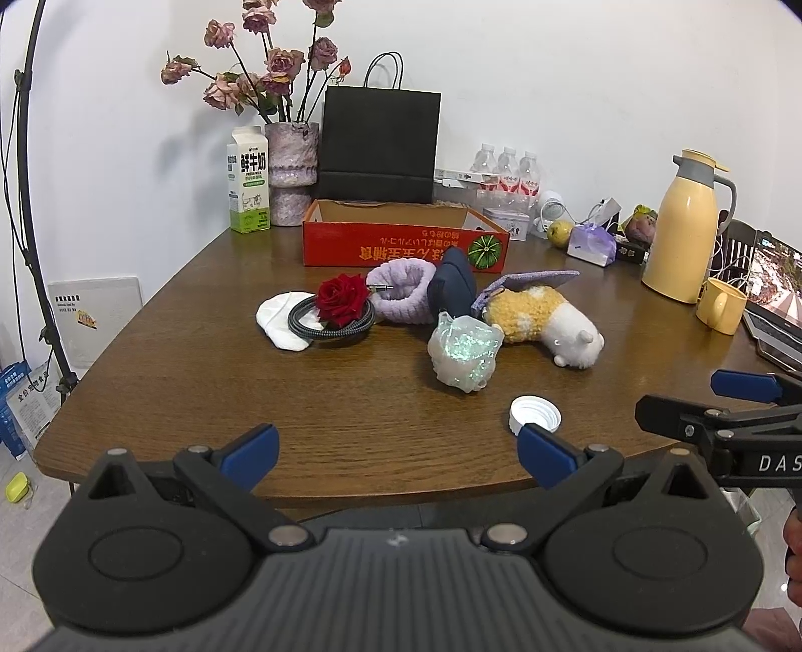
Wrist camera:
Would the NumPy slice img[:, img.shape[1] // 2:] include the part of the white cloth located at 274,313?
Options: yes | no
no
First claim: the flower vase is closer to the camera than the red rose located at 341,297. Second claim: the red rose located at 341,297 is closer to the camera than the flower vase. Which should be accepted, the second claim or the first claim?
Options: the second claim | the first claim
the second claim
Facing the same way as the lens, would the white cloth located at 274,313 be off to your left or right?
Options: right | left
left
